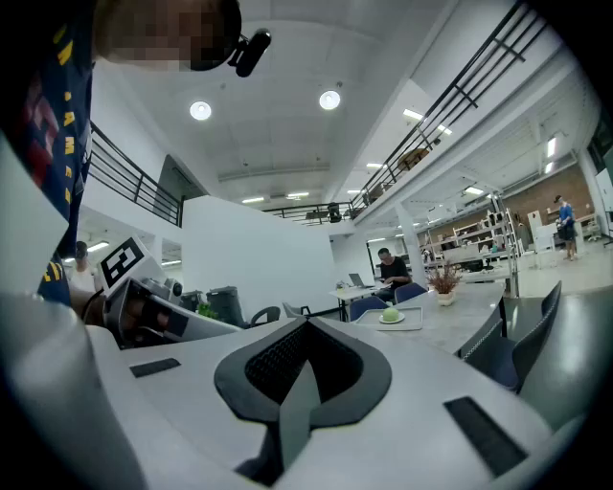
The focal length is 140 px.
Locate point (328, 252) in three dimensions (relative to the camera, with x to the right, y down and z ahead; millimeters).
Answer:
(541, 124, 3721)

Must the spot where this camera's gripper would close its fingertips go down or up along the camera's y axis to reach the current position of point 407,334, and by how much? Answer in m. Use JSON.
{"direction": "down", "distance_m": 0.372}

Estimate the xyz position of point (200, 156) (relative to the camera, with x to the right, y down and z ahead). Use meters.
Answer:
(-3.614, -3.095, 3.773)

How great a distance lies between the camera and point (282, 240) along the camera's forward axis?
3.47 metres

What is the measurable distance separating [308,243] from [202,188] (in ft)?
14.78

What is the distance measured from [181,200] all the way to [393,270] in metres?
5.54

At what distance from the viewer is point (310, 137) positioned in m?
4.21

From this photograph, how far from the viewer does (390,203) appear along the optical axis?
354.9 cm

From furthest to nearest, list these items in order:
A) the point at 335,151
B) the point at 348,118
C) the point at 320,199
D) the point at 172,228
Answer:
the point at 320,199, the point at 335,151, the point at 348,118, the point at 172,228

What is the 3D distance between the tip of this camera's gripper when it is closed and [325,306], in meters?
3.59

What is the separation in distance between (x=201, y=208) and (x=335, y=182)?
5.11 meters

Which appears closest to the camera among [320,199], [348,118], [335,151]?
[348,118]

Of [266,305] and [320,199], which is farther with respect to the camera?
[320,199]

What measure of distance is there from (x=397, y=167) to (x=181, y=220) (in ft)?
19.70

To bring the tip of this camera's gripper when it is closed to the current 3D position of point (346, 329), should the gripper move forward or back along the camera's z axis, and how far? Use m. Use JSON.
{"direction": "back", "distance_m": 0.023}

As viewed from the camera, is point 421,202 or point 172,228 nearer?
point 172,228

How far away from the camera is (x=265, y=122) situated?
340.4 cm

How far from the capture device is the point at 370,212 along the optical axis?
4.52 m

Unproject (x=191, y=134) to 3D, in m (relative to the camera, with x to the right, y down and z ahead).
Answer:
(-3.509, -3.424, 2.987)

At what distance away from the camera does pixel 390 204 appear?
3552 mm

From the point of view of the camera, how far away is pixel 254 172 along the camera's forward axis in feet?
17.53

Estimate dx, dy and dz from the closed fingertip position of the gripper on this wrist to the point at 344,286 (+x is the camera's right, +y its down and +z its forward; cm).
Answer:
(53.1, 50.1, 186.4)

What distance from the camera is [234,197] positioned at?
6.28 metres

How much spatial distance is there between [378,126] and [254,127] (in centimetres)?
368.5

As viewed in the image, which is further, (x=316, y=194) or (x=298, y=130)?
(x=316, y=194)

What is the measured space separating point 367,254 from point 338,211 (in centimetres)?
207.5

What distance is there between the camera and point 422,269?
283.2cm
